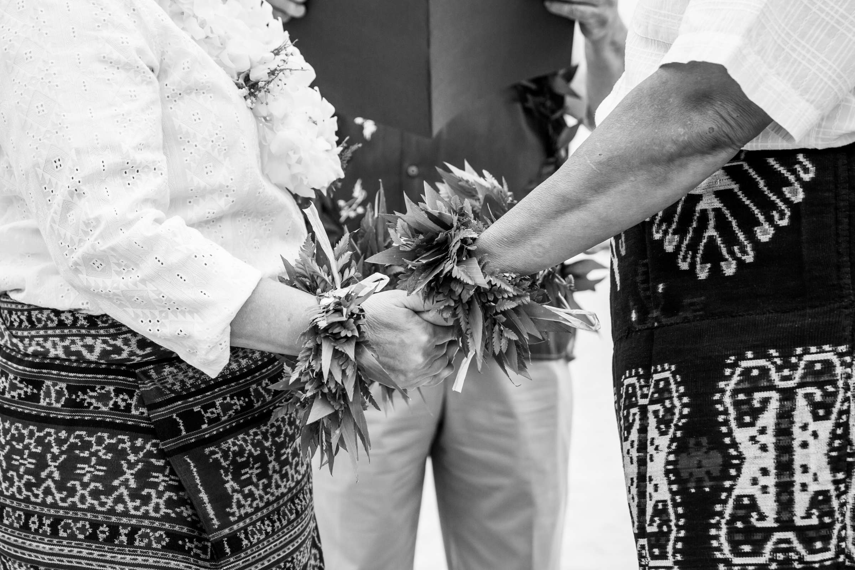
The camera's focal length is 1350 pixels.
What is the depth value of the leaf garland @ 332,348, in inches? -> 49 in
